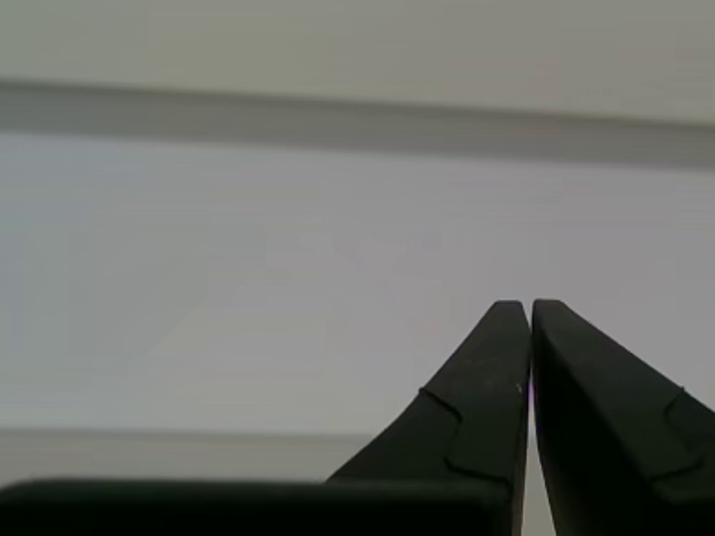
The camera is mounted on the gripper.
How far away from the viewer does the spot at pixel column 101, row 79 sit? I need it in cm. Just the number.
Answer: 45.8
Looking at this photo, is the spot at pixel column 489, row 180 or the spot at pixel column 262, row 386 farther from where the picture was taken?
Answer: spot at pixel column 262, row 386
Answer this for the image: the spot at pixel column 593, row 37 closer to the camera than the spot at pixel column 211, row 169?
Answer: yep
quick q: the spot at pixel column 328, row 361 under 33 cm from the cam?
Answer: nope
